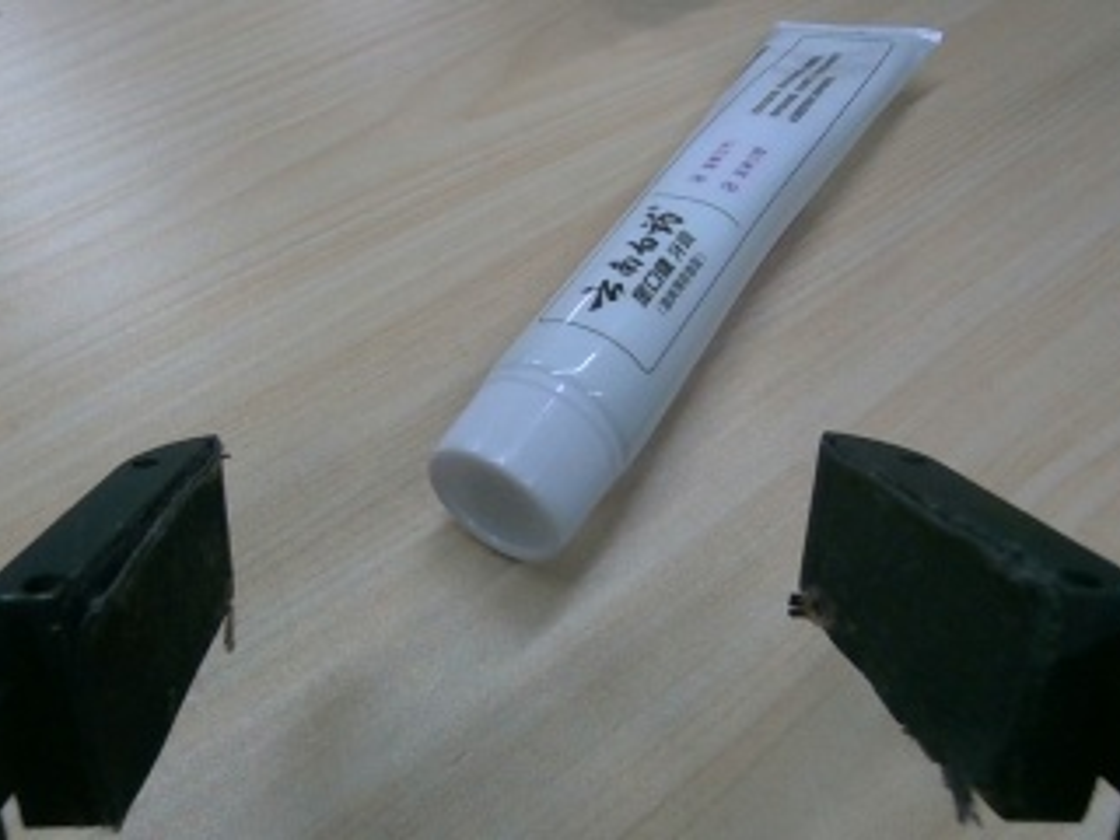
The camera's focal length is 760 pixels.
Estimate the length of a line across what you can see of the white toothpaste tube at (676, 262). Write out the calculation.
Real size ≈ 2.7 cm
Opposite edges: (618, 220), (728, 301)
Size in the image = √((728 − 618)² + (301 − 220)²) = 137 px
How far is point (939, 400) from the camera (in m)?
0.157
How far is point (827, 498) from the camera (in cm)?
8.2
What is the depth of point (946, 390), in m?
0.158
